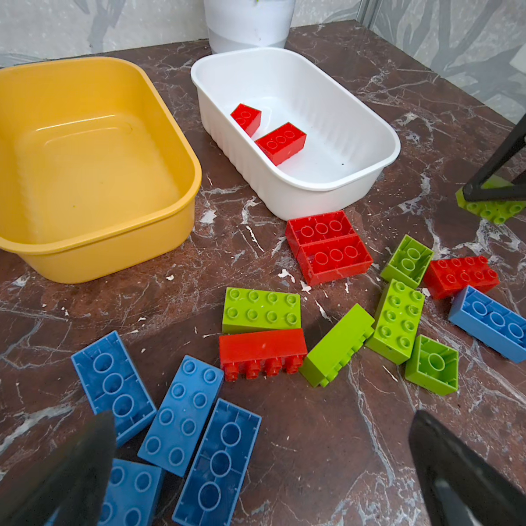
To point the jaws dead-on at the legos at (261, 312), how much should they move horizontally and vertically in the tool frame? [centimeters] 0.3 to the right, then 5.7 down
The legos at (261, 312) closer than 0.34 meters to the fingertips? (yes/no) Yes.
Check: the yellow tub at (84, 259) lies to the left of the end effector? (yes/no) Yes.
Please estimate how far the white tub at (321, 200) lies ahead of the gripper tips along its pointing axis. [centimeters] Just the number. 21.8
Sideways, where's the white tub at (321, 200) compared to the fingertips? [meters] 0.061 to the right
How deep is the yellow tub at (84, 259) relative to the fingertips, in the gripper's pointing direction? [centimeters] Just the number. 14.3
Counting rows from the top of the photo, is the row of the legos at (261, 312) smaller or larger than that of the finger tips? Smaller.
